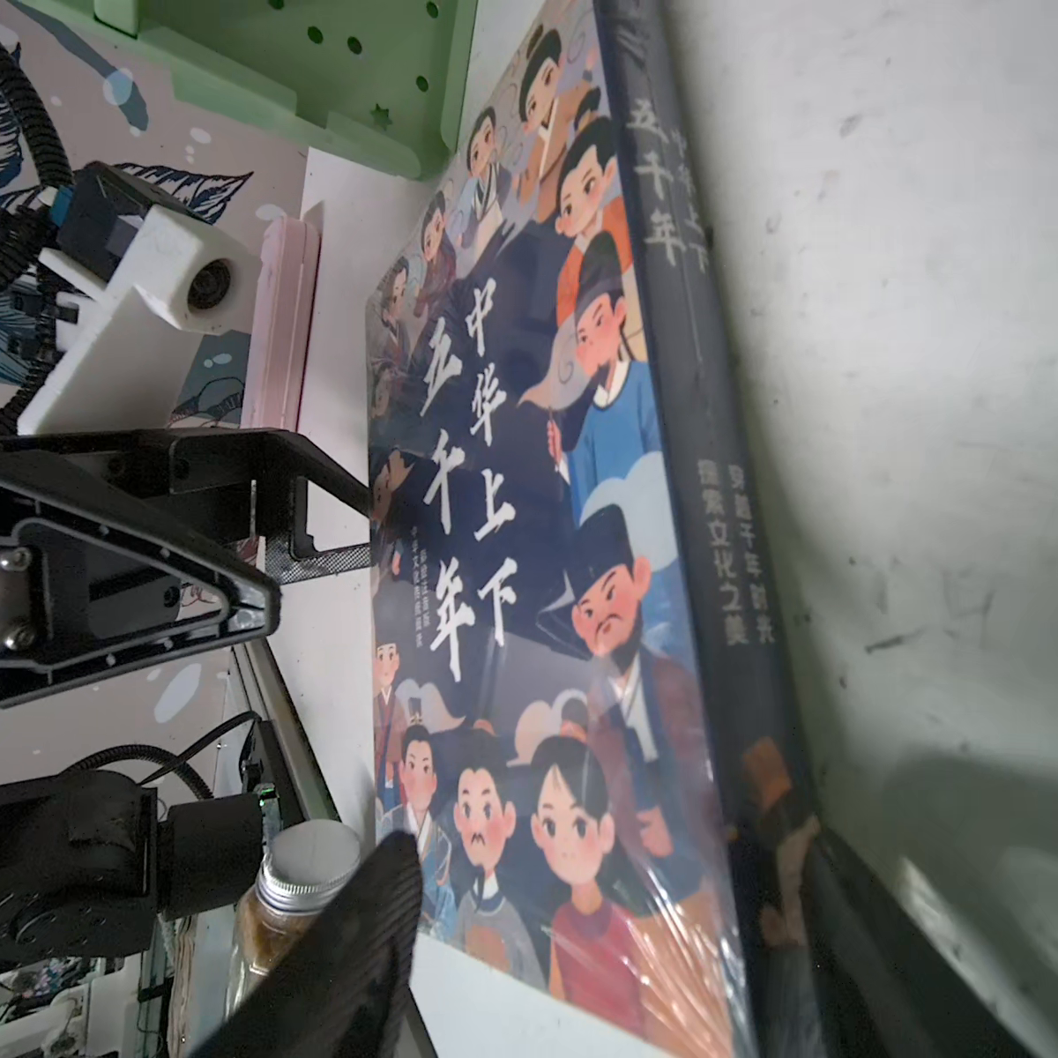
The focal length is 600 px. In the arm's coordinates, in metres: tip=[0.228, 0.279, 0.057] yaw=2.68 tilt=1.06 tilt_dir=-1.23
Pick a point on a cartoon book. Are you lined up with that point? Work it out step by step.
Cartoon book: at (593, 765)
Going straight down, the gripper lands at: (680, 837)
Error right in the picture ≈ -0.024 m
Error up in the picture ≈ 0.008 m
Picture right, in the arm's axes = (cos(yaw), sin(yaw)) = (cos(2.68), sin(2.68)) = (-0.895, 0.445)
Picture up, in the arm's axes = (-sin(yaw), cos(yaw)) = (-0.445, -0.895)
Move = error right × picture right + error up × picture up = -0.024 × (-0.895, 0.445) + 0.008 × (-0.445, -0.895) = (0.018, -0.018) m
Goal = tip + move = (0.228, 0.279) + (0.018, -0.018) = (0.246, 0.261) m
Distance to move = √(0.018² + (-0.018)²) = 0.025 m
Lined up (within 0.02 m)? 0.025 ≥ 0.02, so no
